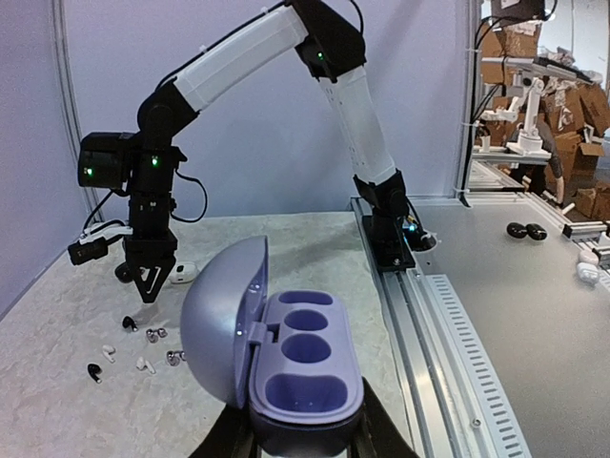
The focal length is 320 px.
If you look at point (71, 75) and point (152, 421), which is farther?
point (71, 75)

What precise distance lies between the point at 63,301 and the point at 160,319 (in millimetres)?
233

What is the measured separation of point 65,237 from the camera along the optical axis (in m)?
0.703

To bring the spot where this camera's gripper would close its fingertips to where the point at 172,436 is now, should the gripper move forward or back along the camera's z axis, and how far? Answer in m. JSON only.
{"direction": "forward", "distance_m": 0.193}

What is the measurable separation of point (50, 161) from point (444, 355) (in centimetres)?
92.8

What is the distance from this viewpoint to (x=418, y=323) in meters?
0.424

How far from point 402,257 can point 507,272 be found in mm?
202

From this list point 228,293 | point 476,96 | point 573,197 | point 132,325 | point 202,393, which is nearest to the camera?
point 228,293

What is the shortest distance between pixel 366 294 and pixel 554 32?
4.541 metres

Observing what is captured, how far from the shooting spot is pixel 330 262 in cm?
57.7

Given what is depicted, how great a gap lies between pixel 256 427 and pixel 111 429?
1.180ft

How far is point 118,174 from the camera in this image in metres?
0.349

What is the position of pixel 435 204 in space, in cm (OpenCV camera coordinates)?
(33.2, -4.9, 76.7)

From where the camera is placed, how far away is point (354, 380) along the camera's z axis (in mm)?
69

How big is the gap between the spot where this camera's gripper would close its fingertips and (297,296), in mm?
32

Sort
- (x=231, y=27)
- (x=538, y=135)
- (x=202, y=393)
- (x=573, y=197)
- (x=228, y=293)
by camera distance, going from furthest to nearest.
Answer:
(x=573, y=197) → (x=538, y=135) → (x=231, y=27) → (x=202, y=393) → (x=228, y=293)

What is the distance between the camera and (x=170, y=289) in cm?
52.2

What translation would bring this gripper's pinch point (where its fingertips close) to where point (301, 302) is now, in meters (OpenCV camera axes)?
(-0.001, -0.027, 0.012)

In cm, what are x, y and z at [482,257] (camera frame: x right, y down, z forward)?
(34.4, 6.2, 55.3)

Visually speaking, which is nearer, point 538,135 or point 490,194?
point 490,194

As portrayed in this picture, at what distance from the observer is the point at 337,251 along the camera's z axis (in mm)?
608

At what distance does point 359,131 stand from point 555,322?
43.0 centimetres

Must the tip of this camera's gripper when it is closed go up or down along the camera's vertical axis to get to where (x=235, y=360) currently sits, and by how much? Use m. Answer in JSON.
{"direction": "up", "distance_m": 0.023}

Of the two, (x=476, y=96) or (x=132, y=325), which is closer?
(x=132, y=325)

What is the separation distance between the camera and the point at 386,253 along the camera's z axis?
56.9 cm

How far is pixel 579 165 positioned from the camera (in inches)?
122.74

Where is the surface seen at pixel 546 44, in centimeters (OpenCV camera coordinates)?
(303.5, -223.5, 280.8)
